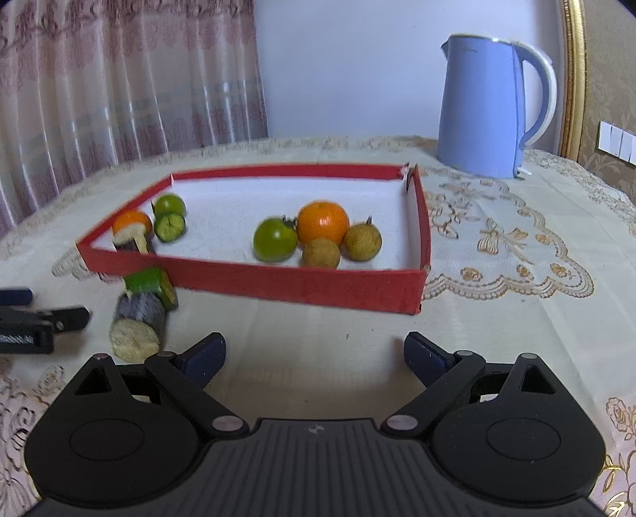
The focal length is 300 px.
How far does the camera sit from point (147, 62)? Give it in centimeters.
Depth: 70.5 cm.

How far does the camera sit from point (385, 479)? Give it in centimeters.
4.0 cm or so.

What's the distance to point (474, 56) from the camera position? Give it in centimeters.
30.1 cm, roughly.

Measure how far point (474, 56) and point (196, 197) are from each other. Give it in centimeters.
Approximately 43.4 cm.

Give the depth of point (342, 300) relative to the camera. Give it in centimeters.
17.7 cm, roughly.

Tell me how much more distant point (278, 28) is than point (196, 197). Give it in centimeters.
About 58.6 cm.

